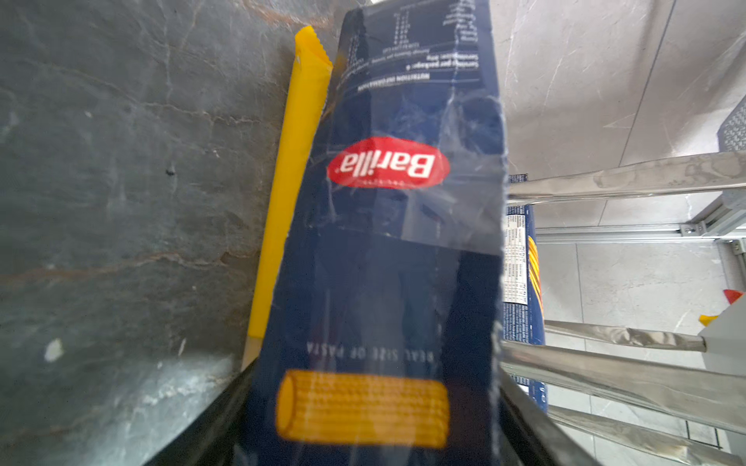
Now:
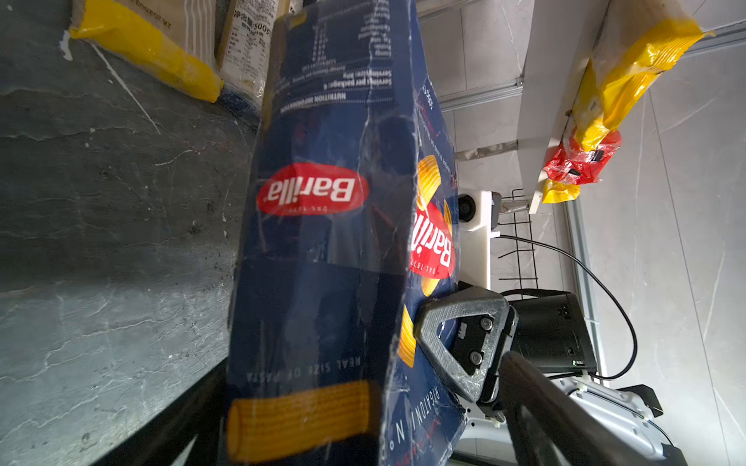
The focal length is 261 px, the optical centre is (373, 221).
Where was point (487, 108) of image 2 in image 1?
[629, 251]
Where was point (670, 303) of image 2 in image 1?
out of view
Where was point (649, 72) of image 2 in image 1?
out of view
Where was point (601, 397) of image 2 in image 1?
out of view
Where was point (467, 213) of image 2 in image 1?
moved
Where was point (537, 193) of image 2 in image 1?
out of view
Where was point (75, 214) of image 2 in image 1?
out of view
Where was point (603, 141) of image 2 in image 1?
out of view
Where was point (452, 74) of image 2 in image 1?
[583, 215]
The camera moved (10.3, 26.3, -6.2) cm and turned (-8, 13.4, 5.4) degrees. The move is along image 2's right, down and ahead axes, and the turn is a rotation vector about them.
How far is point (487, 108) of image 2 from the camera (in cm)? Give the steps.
In image 1: (629, 251)
Lens distortion: small, but non-square pixels can throw off triangulation
Depth ≈ 86.0 cm
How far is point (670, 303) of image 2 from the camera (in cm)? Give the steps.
In image 1: out of view, so can't triangulate
Depth ≈ 62.6 cm
